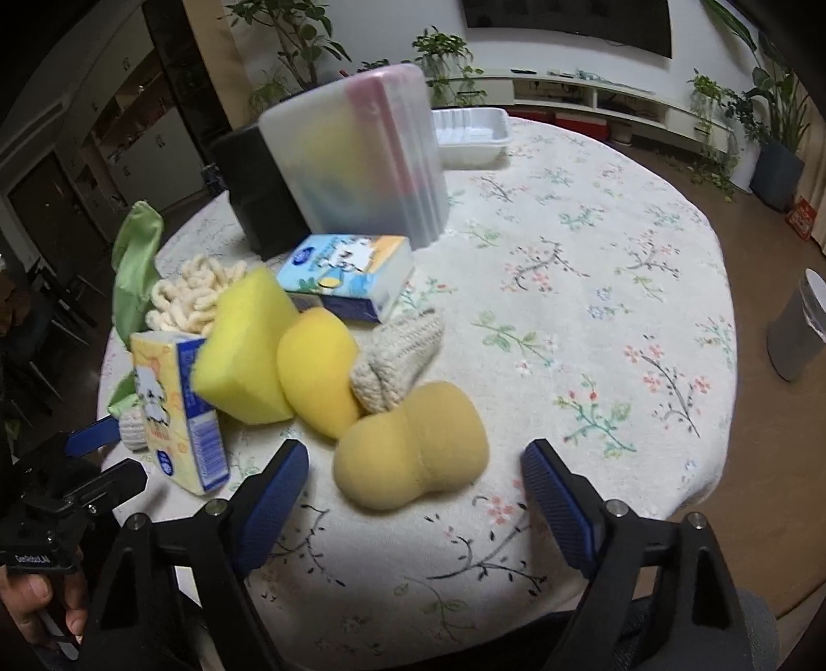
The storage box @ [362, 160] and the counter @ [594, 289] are 16 cm apart.
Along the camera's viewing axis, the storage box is 16 cm out.
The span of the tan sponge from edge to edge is 3 cm.
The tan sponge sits 9 cm from the camera.
